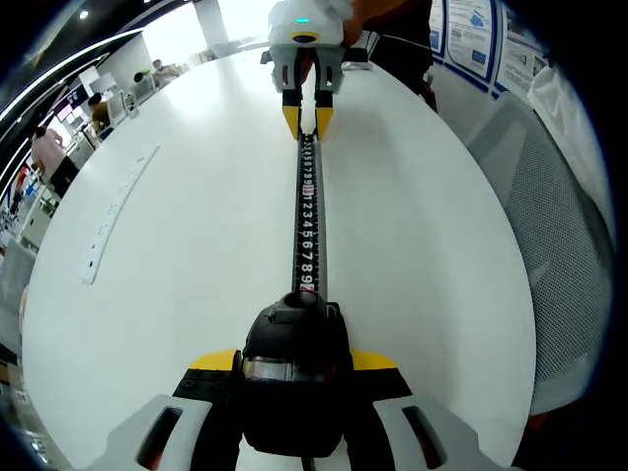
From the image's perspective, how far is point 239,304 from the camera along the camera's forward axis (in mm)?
160

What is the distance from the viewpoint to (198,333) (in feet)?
0.486

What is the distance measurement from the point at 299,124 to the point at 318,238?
0.162 metres

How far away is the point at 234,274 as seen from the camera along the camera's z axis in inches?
6.86

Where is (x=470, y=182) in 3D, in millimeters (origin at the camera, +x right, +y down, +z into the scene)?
(208, -74, 216)

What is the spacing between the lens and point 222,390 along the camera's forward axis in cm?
5.7

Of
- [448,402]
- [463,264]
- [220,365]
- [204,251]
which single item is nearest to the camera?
[220,365]

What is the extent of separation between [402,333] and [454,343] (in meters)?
0.052

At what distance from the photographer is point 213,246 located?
0.627 feet

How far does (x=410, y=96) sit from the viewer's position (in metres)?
0.358

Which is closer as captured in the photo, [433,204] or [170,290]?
[170,290]

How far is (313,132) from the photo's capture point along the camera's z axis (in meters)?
0.254

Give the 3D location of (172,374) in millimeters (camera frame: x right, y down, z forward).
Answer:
(-129, 125, 127)

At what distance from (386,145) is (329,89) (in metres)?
0.105

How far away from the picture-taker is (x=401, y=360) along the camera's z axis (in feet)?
0.422

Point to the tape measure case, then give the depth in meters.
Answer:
(296,378), 0.067 meters

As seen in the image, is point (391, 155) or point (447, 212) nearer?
point (447, 212)

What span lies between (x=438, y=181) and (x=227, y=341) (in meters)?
0.278
